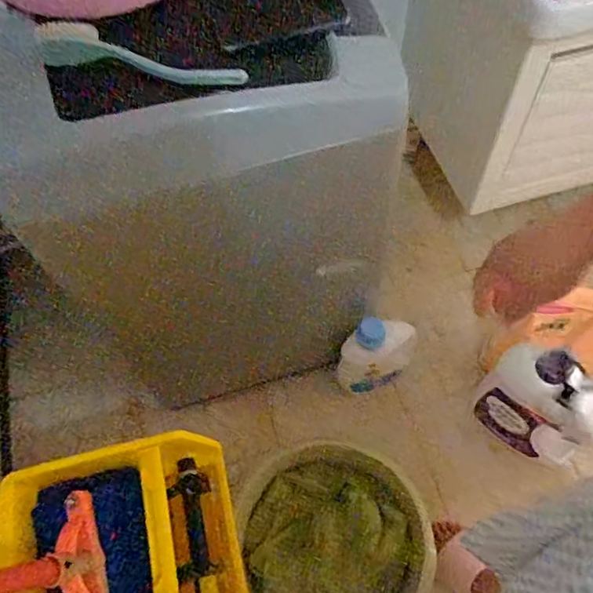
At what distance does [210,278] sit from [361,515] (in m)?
0.600

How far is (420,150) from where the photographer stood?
50.02 inches

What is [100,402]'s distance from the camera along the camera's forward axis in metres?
1.234

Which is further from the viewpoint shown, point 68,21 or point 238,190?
point 238,190

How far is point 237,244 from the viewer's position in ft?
4.046

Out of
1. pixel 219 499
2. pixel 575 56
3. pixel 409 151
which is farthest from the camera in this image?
pixel 409 151

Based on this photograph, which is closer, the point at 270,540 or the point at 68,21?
the point at 68,21

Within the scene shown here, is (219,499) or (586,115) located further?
(586,115)

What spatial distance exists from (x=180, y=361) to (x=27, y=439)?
34.9 cm

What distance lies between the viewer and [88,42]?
1.997 feet

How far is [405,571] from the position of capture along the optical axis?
3.496 ft

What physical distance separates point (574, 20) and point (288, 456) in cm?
92.7

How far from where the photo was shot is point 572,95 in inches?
42.35

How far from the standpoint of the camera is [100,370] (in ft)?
4.038

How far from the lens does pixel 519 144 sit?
120.6 centimetres

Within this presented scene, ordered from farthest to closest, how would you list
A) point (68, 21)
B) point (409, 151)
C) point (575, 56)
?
point (409, 151)
point (575, 56)
point (68, 21)

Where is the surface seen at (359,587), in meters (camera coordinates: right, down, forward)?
(0.119, 0.548, 1.046)

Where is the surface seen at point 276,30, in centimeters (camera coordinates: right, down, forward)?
(-2.5, -33.5, 70.2)

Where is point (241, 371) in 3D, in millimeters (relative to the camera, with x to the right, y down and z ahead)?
(-128, 176, 1304)

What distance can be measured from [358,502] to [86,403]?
24.45 inches

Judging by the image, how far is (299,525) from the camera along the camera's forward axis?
42.82 inches

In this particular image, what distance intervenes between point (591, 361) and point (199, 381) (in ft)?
3.182

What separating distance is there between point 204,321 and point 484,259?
71.9cm
